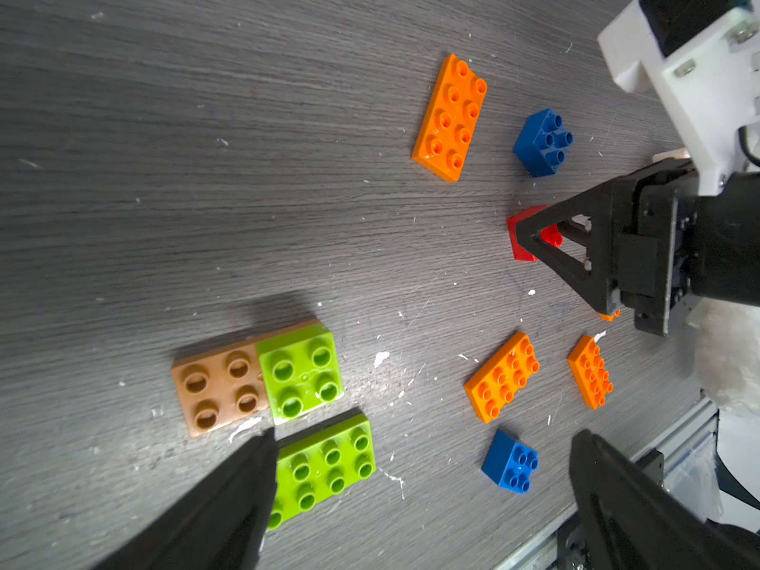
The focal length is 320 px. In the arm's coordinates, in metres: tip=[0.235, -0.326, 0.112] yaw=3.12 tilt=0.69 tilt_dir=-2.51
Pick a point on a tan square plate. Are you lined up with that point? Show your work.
Tan square plate: at (221, 384)
Where the gripper would land, going straight down: (342, 382)
Gap right in the picture ~ -0.047 m
Gap up in the picture ~ 0.002 m
Picture right, in the arm's axes = (cos(yaw), sin(yaw)) = (cos(3.12), sin(3.12)) = (-1.000, 0.022)
Picture up, in the arm's axes = (-sin(yaw), cos(yaw)) = (-0.022, -1.000)
Move = gap right * picture right + gap up * picture up = -0.047 * (-1.000, 0.022) + 0.002 * (-0.022, -1.000) = (0.047, -0.003) m
Goal = tip + move = (0.235, -0.326) + (0.047, -0.003) = (0.282, -0.329) m
Length of the move = sqrt(0.047**2 + (-0.003)**2) = 0.047 m
Lined up (within 0.02 m)? 0.047 >= 0.02, so no
